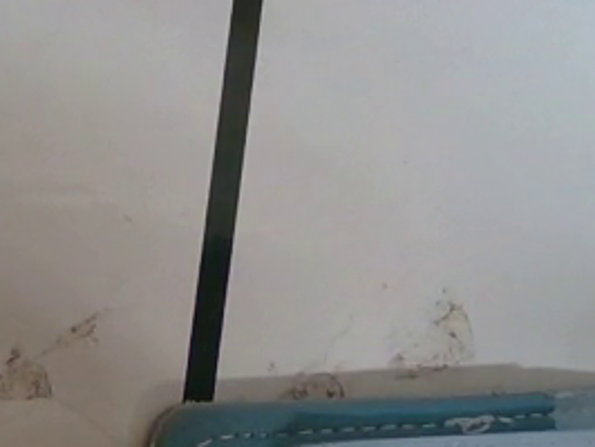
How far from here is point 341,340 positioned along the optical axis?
0.109 meters

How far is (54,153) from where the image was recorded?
0.089 metres

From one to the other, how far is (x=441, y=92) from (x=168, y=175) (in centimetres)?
4.3

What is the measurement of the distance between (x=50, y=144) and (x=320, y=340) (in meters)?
0.040

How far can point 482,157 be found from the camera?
0.414 feet

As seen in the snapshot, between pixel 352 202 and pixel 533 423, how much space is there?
3.7 centimetres

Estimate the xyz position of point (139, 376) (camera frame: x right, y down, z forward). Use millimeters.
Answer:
(-17, 16, 92)

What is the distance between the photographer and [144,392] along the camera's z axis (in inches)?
3.63

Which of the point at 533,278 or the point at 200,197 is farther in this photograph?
the point at 533,278

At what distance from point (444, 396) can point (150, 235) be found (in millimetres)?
42

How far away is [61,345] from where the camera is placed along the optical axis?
87 millimetres

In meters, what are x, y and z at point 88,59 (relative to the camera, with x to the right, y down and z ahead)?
(-0.022, -0.017, 0.092)

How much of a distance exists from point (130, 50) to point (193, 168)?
0.014 m

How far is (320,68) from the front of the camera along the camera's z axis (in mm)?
111

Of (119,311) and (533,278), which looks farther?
(533,278)

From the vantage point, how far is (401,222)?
0.116m

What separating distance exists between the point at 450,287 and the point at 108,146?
0.168ft

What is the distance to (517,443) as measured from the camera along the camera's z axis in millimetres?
111

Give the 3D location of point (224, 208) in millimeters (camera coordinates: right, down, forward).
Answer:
(-8, -2, 101)

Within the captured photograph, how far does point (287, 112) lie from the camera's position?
0.352 feet
